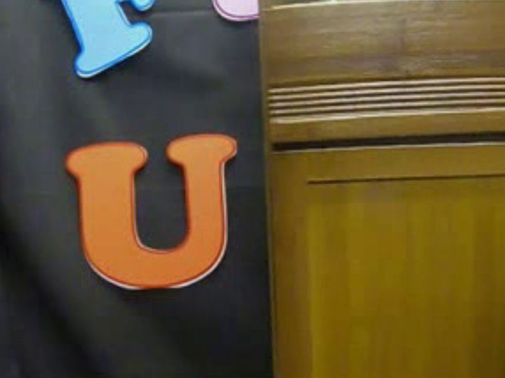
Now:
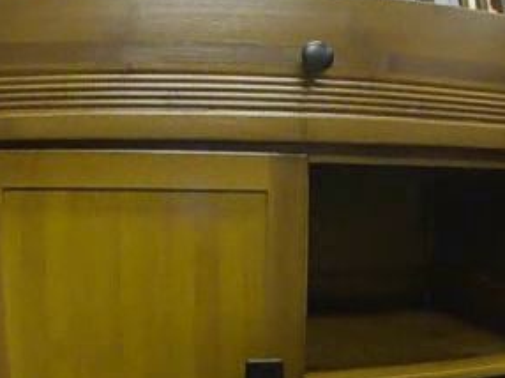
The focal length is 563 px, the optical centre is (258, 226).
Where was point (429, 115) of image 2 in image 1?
out of view
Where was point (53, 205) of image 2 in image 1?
[352, 195]
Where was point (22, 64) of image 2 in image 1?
[315, 75]
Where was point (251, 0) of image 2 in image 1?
[495, 11]
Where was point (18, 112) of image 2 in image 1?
[317, 116]
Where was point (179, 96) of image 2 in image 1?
[450, 97]
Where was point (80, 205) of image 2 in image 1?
[376, 194]
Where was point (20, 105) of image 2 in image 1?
[318, 110]
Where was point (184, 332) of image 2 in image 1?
[466, 301]
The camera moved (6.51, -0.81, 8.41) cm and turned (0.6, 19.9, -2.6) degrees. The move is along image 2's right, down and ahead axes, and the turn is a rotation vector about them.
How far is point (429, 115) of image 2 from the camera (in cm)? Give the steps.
Same point in image 1: out of view, so can't triangulate
Depth: about 44.5 cm
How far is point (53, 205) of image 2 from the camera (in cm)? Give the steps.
Same point in image 1: (352, 195)
Lens distortion: too large to triangulate
Depth: about 39.7 cm
